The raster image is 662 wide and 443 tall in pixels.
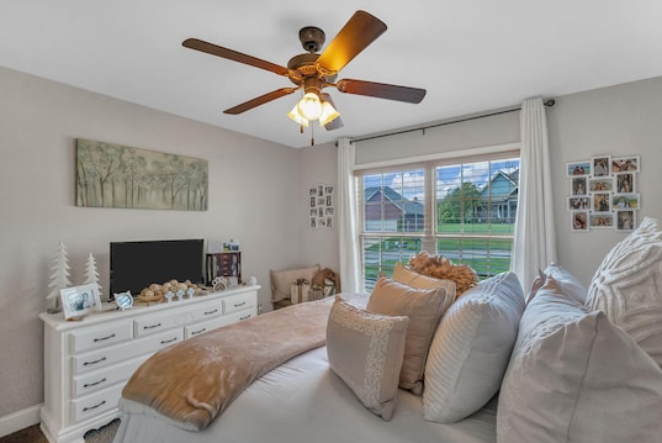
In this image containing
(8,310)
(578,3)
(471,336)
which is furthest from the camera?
(8,310)

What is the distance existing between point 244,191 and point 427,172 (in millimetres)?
2105

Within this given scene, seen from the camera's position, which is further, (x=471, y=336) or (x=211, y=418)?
(x=211, y=418)

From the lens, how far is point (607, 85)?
2.47 meters

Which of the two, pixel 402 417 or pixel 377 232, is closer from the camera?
pixel 402 417

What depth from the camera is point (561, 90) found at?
257 cm

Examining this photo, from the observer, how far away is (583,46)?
6.38 feet

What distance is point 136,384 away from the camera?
4.78 feet

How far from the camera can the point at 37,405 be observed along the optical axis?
2504mm

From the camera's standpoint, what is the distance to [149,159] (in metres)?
3.13

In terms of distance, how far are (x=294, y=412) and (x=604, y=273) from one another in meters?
1.14

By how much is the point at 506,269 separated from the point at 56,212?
152 inches

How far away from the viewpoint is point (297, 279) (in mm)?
4055

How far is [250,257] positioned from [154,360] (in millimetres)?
2375

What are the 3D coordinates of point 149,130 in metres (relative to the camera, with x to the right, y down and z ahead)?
(-1.64, -0.83, 3.15)

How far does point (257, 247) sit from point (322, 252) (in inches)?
32.8

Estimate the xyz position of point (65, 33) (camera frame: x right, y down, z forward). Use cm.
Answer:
(-150, -107, 201)

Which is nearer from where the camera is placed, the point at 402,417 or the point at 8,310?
the point at 402,417

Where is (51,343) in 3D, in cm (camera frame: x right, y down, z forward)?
(-192, 85, 239)

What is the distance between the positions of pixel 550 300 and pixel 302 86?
1566 mm

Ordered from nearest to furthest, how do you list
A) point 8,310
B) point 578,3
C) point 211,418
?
point 211,418
point 578,3
point 8,310

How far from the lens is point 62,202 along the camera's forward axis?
8.76 ft

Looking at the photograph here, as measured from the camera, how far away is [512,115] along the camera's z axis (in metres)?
2.93
